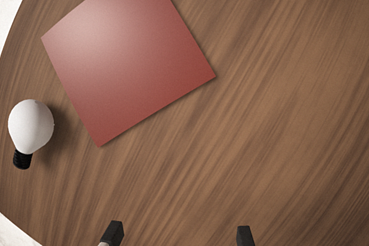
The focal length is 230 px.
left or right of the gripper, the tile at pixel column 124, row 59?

Looks like left.

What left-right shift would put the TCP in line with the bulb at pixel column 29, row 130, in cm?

11.0 cm left or so.

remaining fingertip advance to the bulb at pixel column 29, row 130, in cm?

3.8 cm.

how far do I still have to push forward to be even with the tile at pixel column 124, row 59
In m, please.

0.069 m forward.

